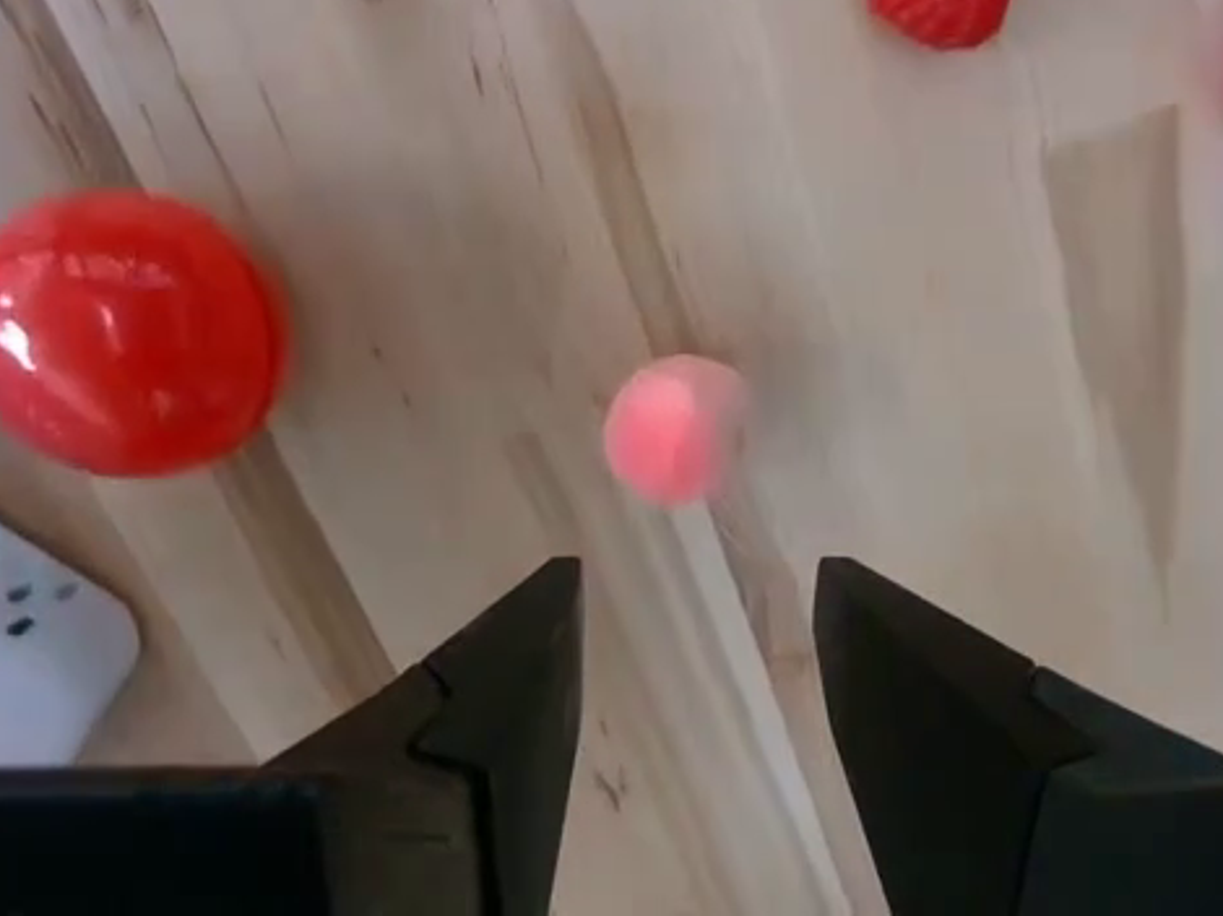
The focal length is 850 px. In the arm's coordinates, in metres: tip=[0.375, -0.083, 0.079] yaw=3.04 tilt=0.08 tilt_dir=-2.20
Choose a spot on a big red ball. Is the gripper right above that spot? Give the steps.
Big red ball: at (120, 326)
Going straight down, the gripper lands at: (676, 458)
Offset right in the picture ≈ -0.098 m
Offset up in the picture ≈ 0.031 m
Picture right, in the arm's axes = (cos(yaw), sin(yaw)) = (cos(3.04), sin(3.04)) = (-0.995, 0.101)
Picture up, in the arm's axes = (-sin(yaw), cos(yaw)) = (-0.101, -0.995)
Move = offset right * picture right + offset up * picture up = -0.098 * (-0.995, 0.101) + 0.031 * (-0.101, -0.995) = (0.094, -0.041) m
Target = tip + move = (0.375, -0.083) + (0.094, -0.041) = (0.469, -0.124) m
Length of the move = sqrt(0.094^2 + (-0.041)^2) = 0.103 m
Lined up (within 0.02 m)? 0.103 >= 0.02, so no
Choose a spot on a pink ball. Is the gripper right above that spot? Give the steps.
Pink ball: at (680, 399)
Going straight down, the gripper lands at: (676, 458)
Offset right in the picture ≈ 0.001 m
Offset up in the picture ≈ 0.013 m
Picture right, in the arm's axes = (cos(yaw), sin(yaw)) = (cos(3.04), sin(3.04)) = (-0.995, 0.101)
Picture up, in the arm's axes = (-sin(yaw), cos(yaw)) = (-0.101, -0.995)
Move = offset right * picture right + offset up * picture up = 0.001 * (-0.995, 0.101) + 0.013 * (-0.101, -0.995) = (-0.002, -0.013) m
Target = tip + move = (0.375, -0.083) + (-0.002, -0.013) = (0.373, -0.096) m
Length of the move = sqrt((-0.002)^2 + (-0.013)^2) = 0.013 m
Lined up (within 0.02 m)? 0.013 < 0.02, so yes
